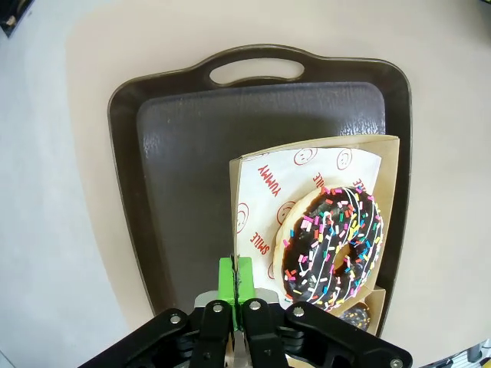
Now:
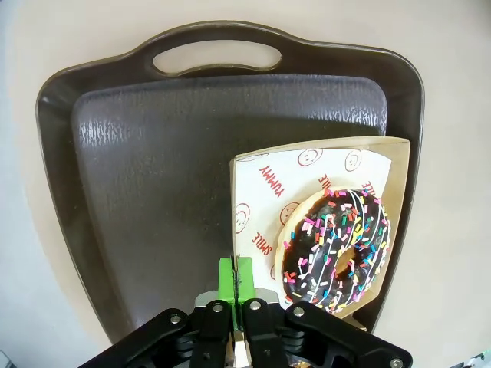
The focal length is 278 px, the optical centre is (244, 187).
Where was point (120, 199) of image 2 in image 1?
[177, 186]
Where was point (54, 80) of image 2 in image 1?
[126, 86]
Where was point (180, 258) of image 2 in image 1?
[227, 235]
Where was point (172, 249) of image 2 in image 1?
[221, 227]
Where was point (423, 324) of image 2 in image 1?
[437, 296]
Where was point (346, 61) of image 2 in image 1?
[351, 71]
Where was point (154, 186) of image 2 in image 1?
[208, 173]
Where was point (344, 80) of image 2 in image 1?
[351, 85]
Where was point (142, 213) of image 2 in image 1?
[196, 197]
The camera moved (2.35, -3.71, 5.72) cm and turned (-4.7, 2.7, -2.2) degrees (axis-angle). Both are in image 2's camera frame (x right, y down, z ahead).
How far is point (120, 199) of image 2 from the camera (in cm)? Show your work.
Match in image 1: (177, 186)
Lens distortion: too large to triangulate
Depth ≈ 21.8 cm
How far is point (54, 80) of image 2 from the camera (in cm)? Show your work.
Match in image 1: (126, 86)
Lens distortion: too large to triangulate
Depth ≈ 15.9 cm
